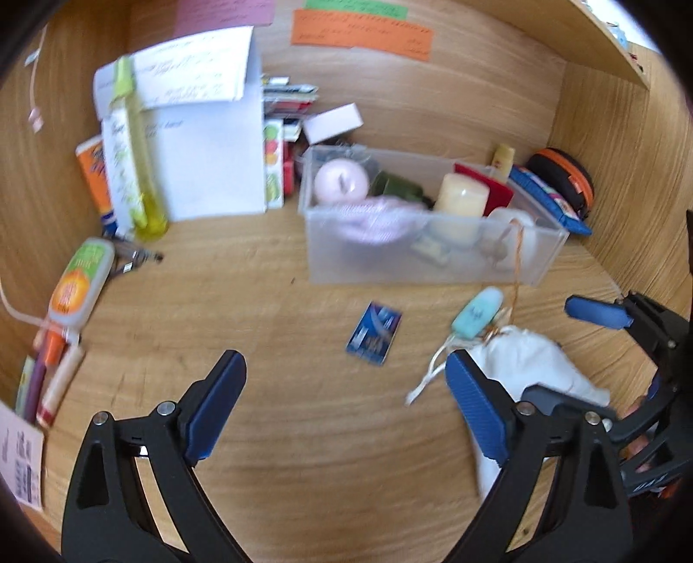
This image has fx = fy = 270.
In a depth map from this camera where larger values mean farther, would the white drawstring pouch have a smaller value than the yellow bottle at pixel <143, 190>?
yes
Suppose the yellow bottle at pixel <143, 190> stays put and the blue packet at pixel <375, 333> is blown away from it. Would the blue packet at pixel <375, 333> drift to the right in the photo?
yes
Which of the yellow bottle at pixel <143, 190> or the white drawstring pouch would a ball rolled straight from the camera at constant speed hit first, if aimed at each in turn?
the white drawstring pouch
